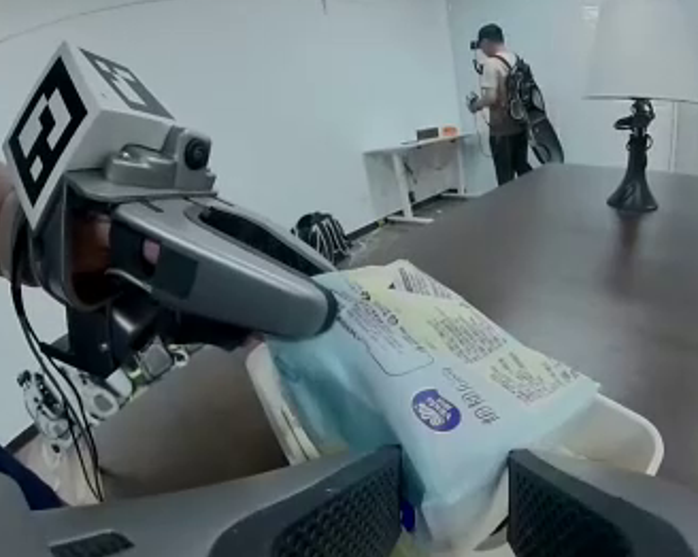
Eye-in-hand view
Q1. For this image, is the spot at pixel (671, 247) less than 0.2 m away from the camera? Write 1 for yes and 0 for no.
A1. 0

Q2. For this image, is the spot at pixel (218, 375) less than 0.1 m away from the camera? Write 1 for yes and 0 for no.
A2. 0

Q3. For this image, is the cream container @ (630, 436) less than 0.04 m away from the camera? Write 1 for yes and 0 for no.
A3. 0

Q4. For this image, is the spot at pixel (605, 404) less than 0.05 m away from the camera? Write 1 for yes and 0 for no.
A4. 0

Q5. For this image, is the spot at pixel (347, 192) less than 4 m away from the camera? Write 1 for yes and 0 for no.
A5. 1

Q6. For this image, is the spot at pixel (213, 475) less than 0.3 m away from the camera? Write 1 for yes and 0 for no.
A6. 1

